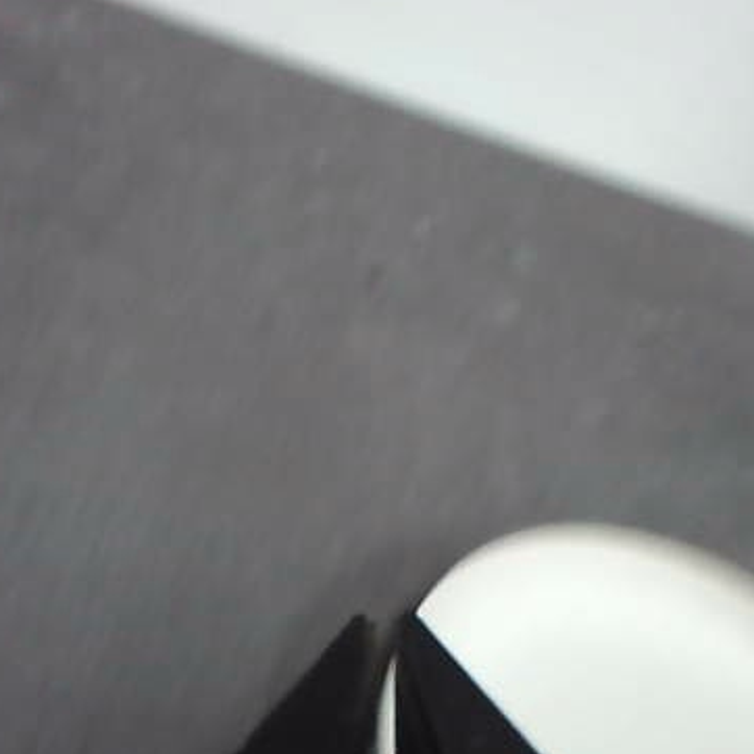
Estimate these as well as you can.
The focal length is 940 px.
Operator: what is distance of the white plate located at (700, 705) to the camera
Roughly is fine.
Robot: About 0.32 m.
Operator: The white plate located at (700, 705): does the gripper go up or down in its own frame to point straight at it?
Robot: Down.
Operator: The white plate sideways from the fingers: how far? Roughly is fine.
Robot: Right by 0.11 m.
